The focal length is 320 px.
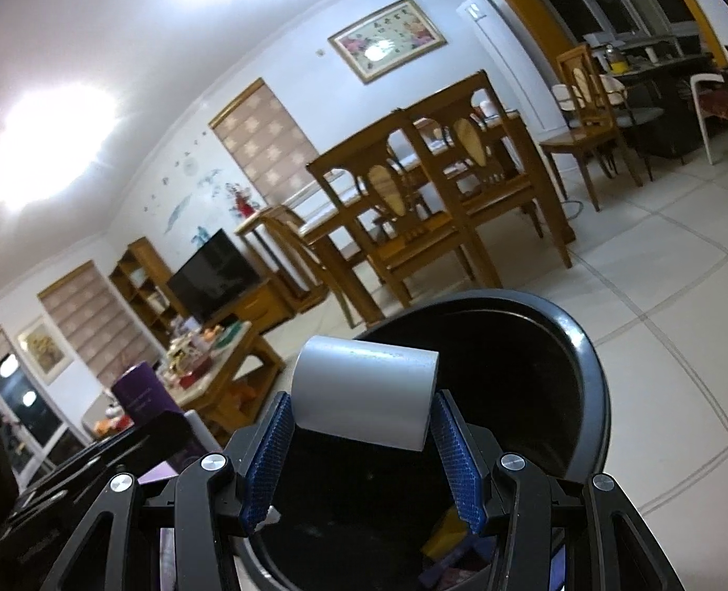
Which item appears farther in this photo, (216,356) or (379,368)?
(216,356)

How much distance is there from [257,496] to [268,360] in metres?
2.392

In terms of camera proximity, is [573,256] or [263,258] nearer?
[573,256]

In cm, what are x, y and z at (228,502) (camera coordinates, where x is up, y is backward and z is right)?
(-4.9, -6.1, -3.3)

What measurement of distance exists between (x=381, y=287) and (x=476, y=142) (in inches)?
59.18

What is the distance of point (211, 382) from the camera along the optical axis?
5.677 feet

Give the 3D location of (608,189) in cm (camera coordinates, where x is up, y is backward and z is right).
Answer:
(78.5, -170.8, 169.2)

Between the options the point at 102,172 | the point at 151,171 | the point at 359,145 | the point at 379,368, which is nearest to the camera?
the point at 379,368

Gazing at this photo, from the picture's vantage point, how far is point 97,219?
3.377 metres

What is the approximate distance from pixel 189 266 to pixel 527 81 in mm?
4027

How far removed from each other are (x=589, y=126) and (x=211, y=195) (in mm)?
3785

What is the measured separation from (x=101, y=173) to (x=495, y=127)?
3.838m

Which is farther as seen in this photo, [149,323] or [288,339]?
[149,323]

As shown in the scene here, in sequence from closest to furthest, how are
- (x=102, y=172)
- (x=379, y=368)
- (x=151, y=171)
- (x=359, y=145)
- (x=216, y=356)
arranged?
(x=379, y=368) → (x=359, y=145) → (x=216, y=356) → (x=102, y=172) → (x=151, y=171)

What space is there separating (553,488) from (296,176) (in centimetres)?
355.2

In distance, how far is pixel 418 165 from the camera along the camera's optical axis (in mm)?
1261

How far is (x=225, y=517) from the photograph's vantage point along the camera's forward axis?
2.25 inches

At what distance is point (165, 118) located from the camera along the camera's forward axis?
8.919 ft

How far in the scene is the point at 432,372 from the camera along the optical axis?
11.3 centimetres

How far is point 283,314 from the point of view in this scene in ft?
10.972

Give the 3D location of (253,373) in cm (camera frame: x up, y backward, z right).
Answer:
(-58.3, -231.4, -84.0)

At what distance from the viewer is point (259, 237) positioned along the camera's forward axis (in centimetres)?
332.4

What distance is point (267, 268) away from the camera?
127.27 inches
